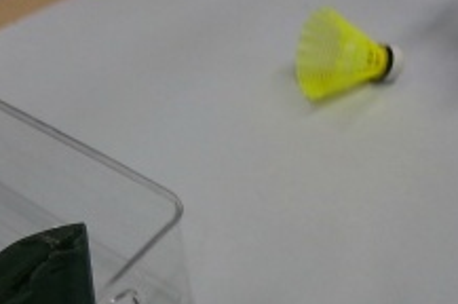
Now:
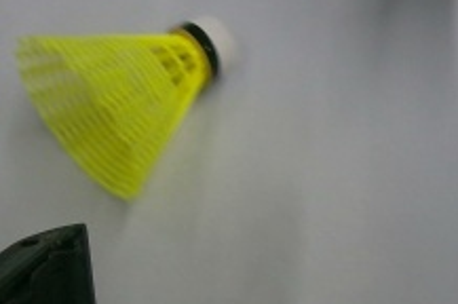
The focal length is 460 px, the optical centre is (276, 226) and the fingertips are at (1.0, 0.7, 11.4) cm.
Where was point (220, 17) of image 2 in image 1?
[403, 49]
